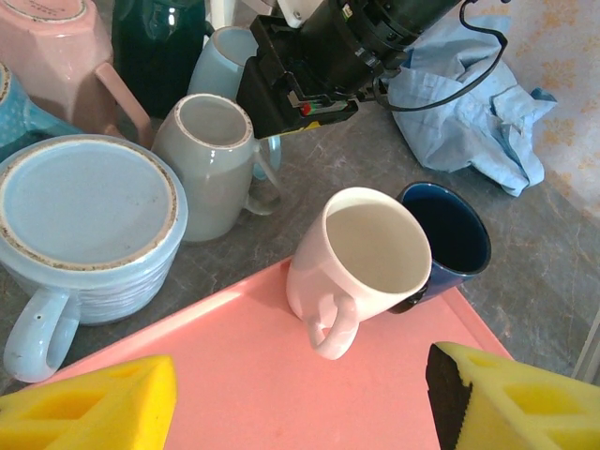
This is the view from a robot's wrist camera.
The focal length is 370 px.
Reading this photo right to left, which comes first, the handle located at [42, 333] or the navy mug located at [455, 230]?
the navy mug
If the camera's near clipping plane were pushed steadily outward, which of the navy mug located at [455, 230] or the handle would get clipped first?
the handle
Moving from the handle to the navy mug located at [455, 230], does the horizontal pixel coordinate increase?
yes
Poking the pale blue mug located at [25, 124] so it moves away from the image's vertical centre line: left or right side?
right
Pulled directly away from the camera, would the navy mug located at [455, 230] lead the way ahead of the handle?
yes
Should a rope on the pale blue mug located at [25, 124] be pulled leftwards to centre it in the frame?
no
